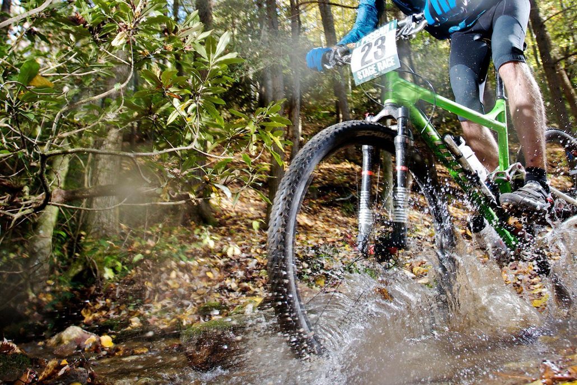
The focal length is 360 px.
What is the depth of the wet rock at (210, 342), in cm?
189.2
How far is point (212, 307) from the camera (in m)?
2.686
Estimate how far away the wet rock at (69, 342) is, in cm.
210.7
